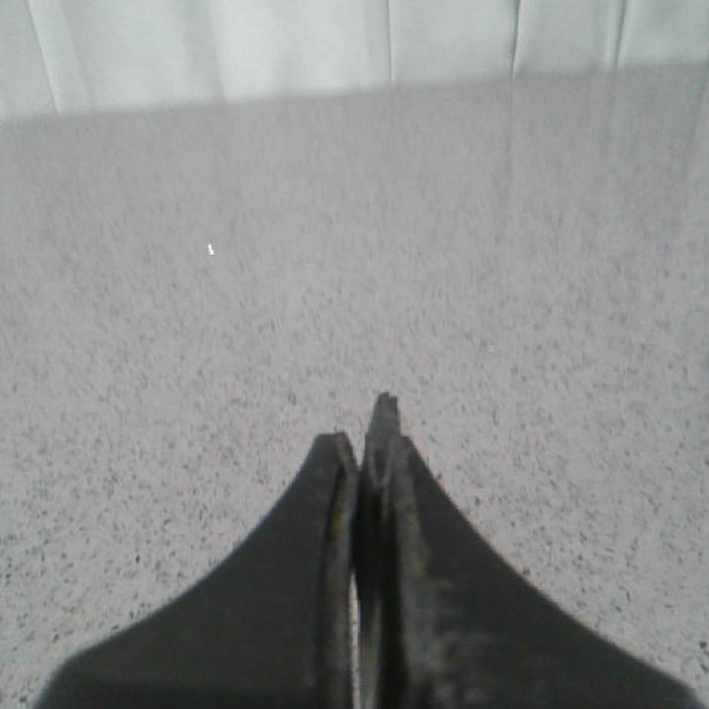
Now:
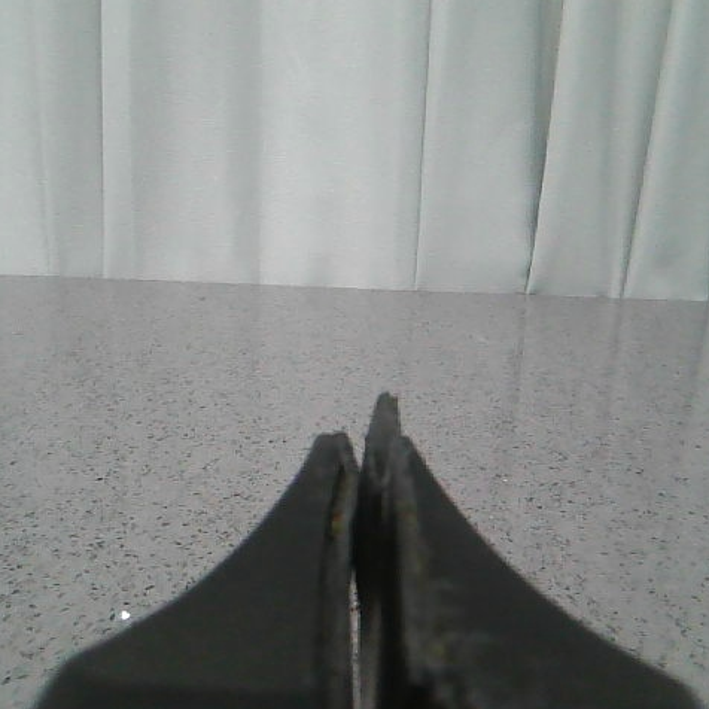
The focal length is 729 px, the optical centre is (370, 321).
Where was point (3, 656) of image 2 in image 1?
[49, 614]
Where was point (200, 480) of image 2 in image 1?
[197, 388]
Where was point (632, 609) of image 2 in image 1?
[608, 490]
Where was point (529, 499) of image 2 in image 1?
[514, 370]
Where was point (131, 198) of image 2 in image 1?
[64, 24]
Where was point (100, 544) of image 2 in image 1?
[114, 477]
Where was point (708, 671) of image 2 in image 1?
[675, 550]
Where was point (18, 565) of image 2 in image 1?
[43, 511]
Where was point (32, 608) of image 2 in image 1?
[63, 558]
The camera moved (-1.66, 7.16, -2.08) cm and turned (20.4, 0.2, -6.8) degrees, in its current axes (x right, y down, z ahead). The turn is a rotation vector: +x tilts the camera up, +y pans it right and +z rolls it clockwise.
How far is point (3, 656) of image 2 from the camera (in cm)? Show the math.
Match in image 1: (49, 614)
Lens distortion: small
With the camera's turn undone = (49, 614) rotated by (-20.4, -0.2, 6.8) degrees = (-90, 928)
Disparity in y = 928 - 656 = 272 px
Pixels from centre = 928 - 321 = 607 px
Depth = (focal length * move down - pixels from centre * move ahead) / disparity = (729 * 7.16 - 607 * (-2.08)) / 272 = (5219.64 - (-1262.56)) / 272 = 6482.2 / 272 = 23.8 cm
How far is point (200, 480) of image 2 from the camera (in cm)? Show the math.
Match in image 1: (197, 388)
Lens distortion: small
With the camera's turn undone = (197, 388) rotated by (-20.4, -0.2, 6.8) degrees = (153, 646)
Disparity in y = 646 - 480 = 166 px
Pixels from centre = 646 - 321 = 325 px
Depth = (focal length * move down - pixels from centre * move ahead) / disparity = (729 * 7.16 - 325 * (-2.08)) / 166 = (5219.64 - (-676)) / 166 = 5895.64 / 166 = 35.5 cm
